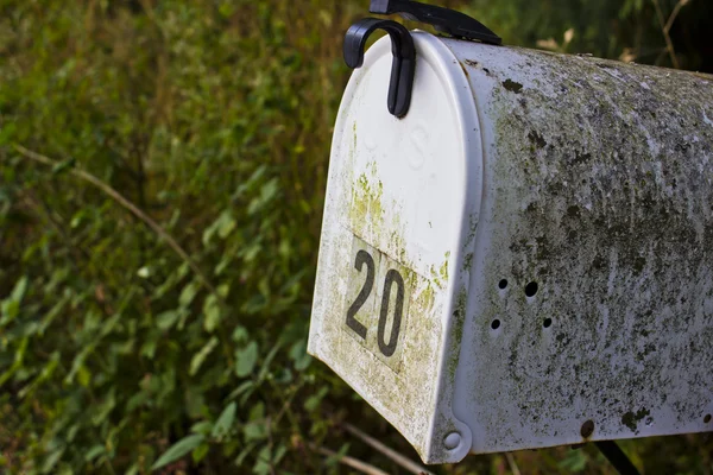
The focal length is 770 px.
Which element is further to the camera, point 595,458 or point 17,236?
point 17,236

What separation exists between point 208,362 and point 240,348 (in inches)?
13.1

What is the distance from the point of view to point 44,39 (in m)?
3.13

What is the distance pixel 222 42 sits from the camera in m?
2.87

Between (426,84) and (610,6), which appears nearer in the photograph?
(426,84)

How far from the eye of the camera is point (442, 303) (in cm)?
101

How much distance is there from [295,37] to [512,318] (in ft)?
7.30

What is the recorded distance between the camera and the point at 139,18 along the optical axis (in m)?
3.47

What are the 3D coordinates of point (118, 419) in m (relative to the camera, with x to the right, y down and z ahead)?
(-0.76, 0.58, 2.46)

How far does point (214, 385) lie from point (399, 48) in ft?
5.12

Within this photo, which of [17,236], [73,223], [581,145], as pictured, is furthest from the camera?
[17,236]

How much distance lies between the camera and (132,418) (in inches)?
94.2

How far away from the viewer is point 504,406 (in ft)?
3.51

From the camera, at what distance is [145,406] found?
246 centimetres

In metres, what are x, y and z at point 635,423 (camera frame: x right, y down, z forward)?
(0.42, 0.28, 1.16)

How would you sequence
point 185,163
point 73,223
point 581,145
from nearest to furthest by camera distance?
point 581,145
point 73,223
point 185,163

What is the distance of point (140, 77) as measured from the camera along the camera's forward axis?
3500 millimetres

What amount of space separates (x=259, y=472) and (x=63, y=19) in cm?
217

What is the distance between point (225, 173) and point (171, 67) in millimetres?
1018

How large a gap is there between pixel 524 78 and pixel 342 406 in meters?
1.68

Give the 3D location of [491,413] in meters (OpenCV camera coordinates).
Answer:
(0.19, 0.24, 1.06)

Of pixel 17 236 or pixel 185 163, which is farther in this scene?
pixel 17 236

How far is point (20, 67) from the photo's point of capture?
125 inches
